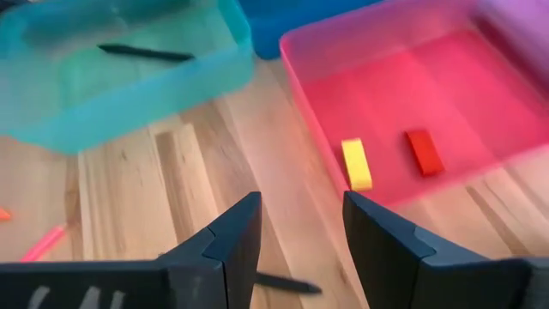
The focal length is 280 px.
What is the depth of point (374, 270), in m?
0.080
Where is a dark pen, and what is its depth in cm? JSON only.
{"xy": [147, 52], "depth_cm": 36.3}
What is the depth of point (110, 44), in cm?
38.0
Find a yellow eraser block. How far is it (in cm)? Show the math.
Pixel: (358, 165)
Edge pixels: (346, 167), (366, 163)
Apparent span = √((366 − 346)² + (167 − 163)²) = 20 px
Real span ≈ 2.0 cm
Distance = focal length × real span / apparent span = 280 × 2.0 / 20 = 28.0 cm
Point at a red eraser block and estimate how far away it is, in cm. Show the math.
Pixel: (424, 152)
Edge pixels: (416, 130), (434, 175)
Apparent span = √((434 − 416)² + (175 − 130)²) = 48 px
Real span ≈ 4.8 cm
Distance = focal length × real span / apparent span = 280 × 4.8 / 48 = 28.0 cm
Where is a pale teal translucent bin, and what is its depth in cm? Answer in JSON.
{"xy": [112, 81], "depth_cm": 35.2}
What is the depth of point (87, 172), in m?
0.299
